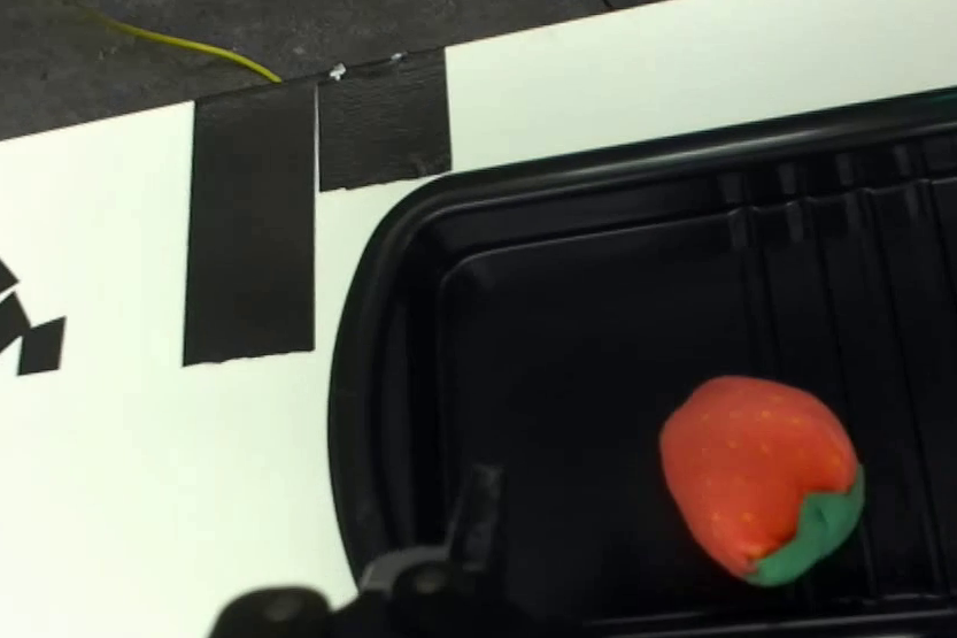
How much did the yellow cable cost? I can't tell the cable's price from the photo.
how far between the black tray @ (576, 339) and the strawberry plush toy @ (755, 459)
In cm, please. A rough figure will do. Digits only. 8
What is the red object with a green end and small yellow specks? It is a soft-looking toy strawberry.
Quick check: width of the strawberry plush toy @ (755, 459)? In cm, please. A rough figure will do. Digits only. 5
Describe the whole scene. A toy strawberry sits in a black tray with ridges on a white surface, with strips of black tape near the surface's edge. Part of a dark gripper shows at the bottom, and a yellow cable lies on the dark grey floor beyond the table.
Does the black tray @ (576, 339) or the strawberry plush toy @ (755, 459) sit farther from the camera? black tray
